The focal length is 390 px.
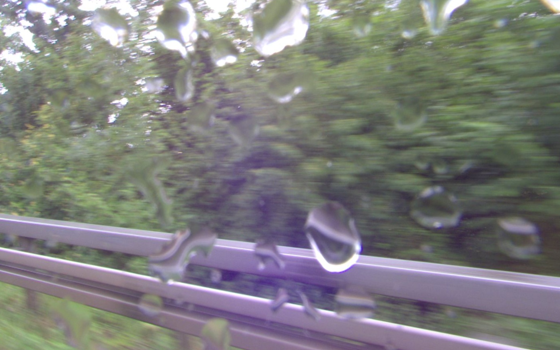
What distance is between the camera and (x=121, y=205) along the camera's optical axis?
567 cm

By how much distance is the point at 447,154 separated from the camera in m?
4.82

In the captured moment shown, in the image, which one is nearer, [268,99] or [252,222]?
[252,222]

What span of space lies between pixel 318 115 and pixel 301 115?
0.49 m

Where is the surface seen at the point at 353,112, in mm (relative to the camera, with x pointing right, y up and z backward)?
(927, 762, -5078)

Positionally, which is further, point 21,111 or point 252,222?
point 21,111

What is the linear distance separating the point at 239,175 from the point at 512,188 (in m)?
3.18

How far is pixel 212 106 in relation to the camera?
7033mm

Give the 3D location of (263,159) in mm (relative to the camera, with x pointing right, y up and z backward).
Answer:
(-223, 201, -5191)

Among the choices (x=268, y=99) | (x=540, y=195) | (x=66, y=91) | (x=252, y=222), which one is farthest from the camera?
(x=66, y=91)

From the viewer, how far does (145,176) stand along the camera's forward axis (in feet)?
19.3

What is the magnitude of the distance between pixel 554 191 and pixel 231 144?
12.4 ft

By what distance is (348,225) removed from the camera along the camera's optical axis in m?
4.46

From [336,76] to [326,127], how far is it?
1.12 m

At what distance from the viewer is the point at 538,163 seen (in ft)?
11.5

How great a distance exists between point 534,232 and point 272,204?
273 centimetres

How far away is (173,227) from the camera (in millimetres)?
5384

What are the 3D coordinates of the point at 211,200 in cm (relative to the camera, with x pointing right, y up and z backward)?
(-111, -40, -632)

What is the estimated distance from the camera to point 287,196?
191 inches

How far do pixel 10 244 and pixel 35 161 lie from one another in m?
1.65

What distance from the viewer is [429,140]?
4354 mm

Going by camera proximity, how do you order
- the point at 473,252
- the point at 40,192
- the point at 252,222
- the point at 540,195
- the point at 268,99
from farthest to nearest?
the point at 473,252 > the point at 40,192 > the point at 268,99 > the point at 252,222 > the point at 540,195

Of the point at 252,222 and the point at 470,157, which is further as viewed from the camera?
the point at 252,222
